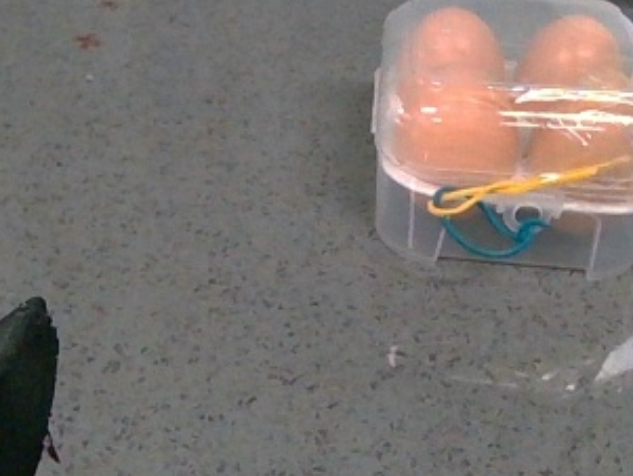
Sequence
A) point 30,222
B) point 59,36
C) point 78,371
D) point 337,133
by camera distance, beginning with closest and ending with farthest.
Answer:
1. point 78,371
2. point 30,222
3. point 337,133
4. point 59,36

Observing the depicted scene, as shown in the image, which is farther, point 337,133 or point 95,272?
point 337,133

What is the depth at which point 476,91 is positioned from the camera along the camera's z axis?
0.872 feet

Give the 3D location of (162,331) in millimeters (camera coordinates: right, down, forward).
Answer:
(-46, 28, 257)

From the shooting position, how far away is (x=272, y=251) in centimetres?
29.1

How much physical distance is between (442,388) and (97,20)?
0.30 m

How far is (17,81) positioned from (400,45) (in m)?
0.19

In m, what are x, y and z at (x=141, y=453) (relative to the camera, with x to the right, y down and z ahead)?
(-0.045, 0.055, 0.223)

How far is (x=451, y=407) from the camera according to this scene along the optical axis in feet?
0.79

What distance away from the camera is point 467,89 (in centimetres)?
26.6

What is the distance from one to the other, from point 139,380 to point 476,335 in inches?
4.02

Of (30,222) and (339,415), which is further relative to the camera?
(30,222)

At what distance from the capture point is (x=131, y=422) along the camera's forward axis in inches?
9.07

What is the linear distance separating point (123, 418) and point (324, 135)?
0.16 meters

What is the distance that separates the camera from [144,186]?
0.32m

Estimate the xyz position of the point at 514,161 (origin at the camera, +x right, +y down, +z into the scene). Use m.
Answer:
(0.062, -0.024, 0.263)

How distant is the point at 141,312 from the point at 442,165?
0.10 metres

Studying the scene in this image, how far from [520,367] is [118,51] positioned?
0.856 ft

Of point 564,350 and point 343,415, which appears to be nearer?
point 343,415

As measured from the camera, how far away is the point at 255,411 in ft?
0.77

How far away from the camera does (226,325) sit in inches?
10.28

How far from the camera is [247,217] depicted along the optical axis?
0.30 meters

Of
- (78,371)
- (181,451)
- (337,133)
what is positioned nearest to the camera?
(181,451)
